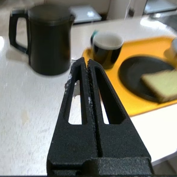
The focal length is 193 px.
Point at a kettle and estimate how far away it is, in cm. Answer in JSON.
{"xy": [50, 39], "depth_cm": 51.7}
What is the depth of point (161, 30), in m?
0.84
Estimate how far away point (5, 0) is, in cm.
313.8
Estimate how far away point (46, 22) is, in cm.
48.2
